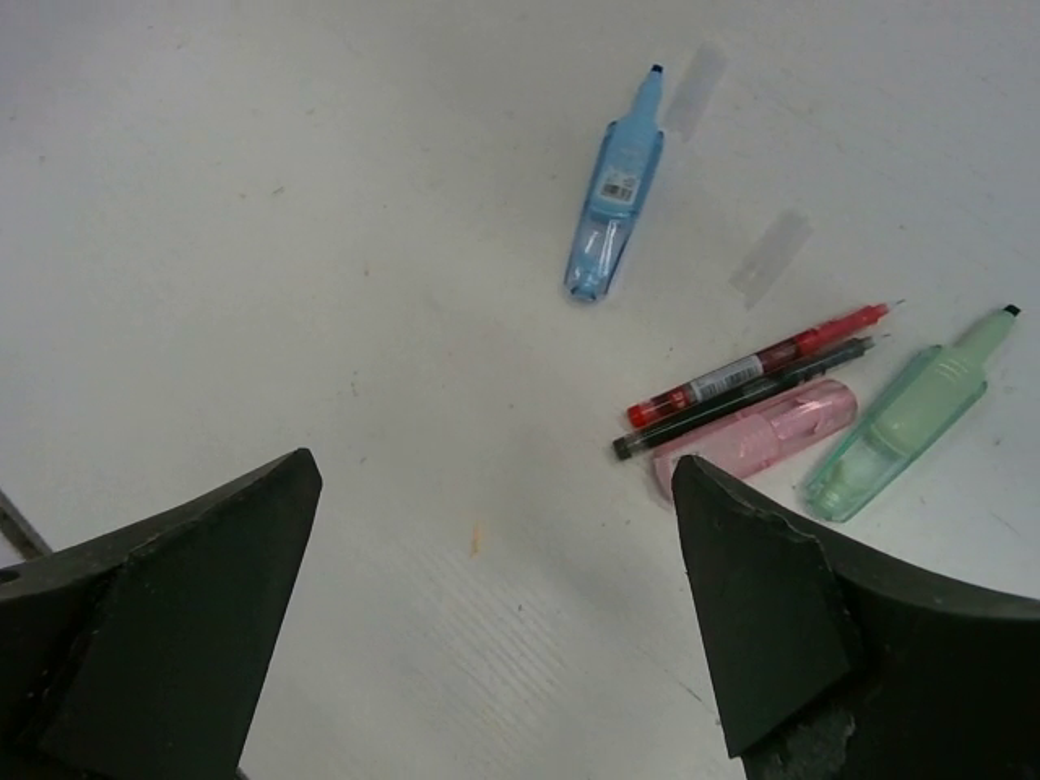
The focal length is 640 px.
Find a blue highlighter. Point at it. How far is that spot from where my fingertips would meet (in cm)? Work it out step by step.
Where the fingertips would meet: at (493, 470), depth ~ 14.9 cm
Blue highlighter: at (634, 142), depth ~ 28.3 cm
Forward = object depth - fingertip depth = 28.3 - 14.9 = 13.4 cm
Right of the fingertips ~ 5.7 cm
Down from the fingertips ~ -13.2 cm
Total distance = sqrt(forward**2 + right**2 + down**2) = sqrt(13.4**2 + 5.7**2 + (-13.2)**2) = 19.7 cm
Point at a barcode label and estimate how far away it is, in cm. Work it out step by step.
Position in the image: (727, 377)
Opposite edges: (695, 392), (761, 362)
Span in the image = sqrt((761 - 695)**2 + (392 - 362)**2) = 72 px
Actual span ~ 3.0 cm
Depth = focal length * actual span / span in the image = 640 * 3.0 / 72 = 26.7 cm
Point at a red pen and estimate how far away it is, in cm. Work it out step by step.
Position in the image: (759, 364)
Opposite edges: (629, 420), (900, 302)
Span in the image = sqrt((900 - 629)**2 + (420 - 302)**2) = 296 px
Actual span ~ 12.6 cm
Depth = focal length * actual span / span in the image = 640 * 12.6 / 296 = 27.2 cm
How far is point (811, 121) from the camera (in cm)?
28.6
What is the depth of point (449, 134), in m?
0.311
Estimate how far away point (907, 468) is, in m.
0.257
